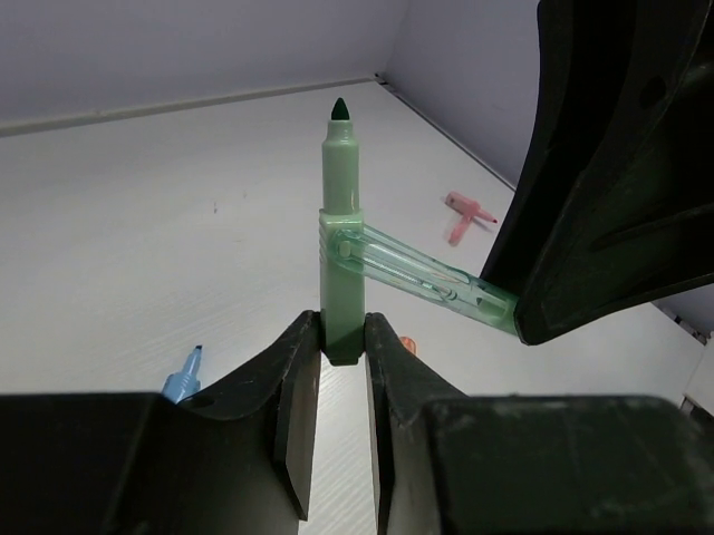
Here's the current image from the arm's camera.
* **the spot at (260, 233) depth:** 0.49 m
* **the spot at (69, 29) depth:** 0.48 m
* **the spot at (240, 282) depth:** 0.43 m
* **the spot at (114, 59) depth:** 0.53 m
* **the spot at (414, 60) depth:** 0.82 m
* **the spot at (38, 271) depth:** 0.38 m
